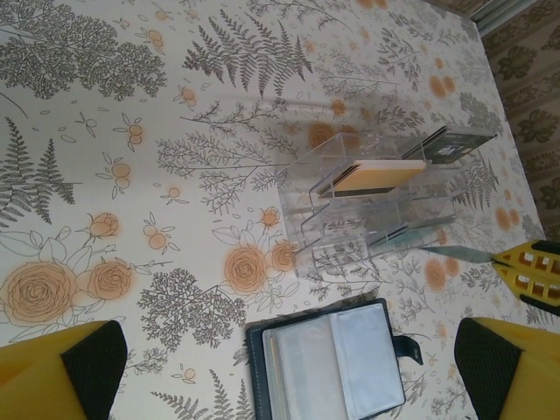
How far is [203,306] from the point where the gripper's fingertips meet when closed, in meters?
0.191

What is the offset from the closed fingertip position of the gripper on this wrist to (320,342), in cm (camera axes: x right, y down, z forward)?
(3.2, 8.3, 21.0)

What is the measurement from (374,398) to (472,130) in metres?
0.266

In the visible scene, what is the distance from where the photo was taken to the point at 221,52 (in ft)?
1.107

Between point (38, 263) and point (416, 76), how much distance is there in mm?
528

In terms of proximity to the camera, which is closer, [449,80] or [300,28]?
[300,28]

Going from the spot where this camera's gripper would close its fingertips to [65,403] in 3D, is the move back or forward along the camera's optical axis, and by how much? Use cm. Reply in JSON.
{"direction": "back", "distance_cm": 2.3}

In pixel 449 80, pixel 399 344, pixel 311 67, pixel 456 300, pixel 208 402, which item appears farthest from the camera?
pixel 449 80

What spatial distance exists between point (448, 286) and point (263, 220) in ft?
0.900

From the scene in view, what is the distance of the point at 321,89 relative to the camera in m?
0.399

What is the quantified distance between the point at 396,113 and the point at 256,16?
22.2cm

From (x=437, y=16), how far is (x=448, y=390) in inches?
23.63

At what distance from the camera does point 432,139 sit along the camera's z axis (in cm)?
30.6

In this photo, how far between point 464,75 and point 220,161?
0.519m

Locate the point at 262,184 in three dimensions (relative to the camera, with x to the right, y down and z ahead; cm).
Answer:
(-1.9, -2.5, 32.6)

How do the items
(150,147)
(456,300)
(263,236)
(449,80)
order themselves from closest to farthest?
1. (150,147)
2. (263,236)
3. (456,300)
4. (449,80)

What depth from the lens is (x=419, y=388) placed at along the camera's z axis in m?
0.367

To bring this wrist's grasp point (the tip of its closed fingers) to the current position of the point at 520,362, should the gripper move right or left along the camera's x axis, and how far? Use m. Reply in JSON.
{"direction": "right", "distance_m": 0.047}

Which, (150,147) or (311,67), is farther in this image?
(311,67)

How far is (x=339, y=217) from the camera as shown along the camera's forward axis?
1.187 feet

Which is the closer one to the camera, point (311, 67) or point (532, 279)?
point (532, 279)

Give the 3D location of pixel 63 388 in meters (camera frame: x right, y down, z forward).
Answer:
(-0.046, 0.037, 0.070)

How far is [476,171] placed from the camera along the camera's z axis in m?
0.542

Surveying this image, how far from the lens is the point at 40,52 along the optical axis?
9.90 inches

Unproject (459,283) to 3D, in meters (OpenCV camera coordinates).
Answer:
(0.234, 0.097, 0.449)

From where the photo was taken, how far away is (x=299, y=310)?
0.314 meters

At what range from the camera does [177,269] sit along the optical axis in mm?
266
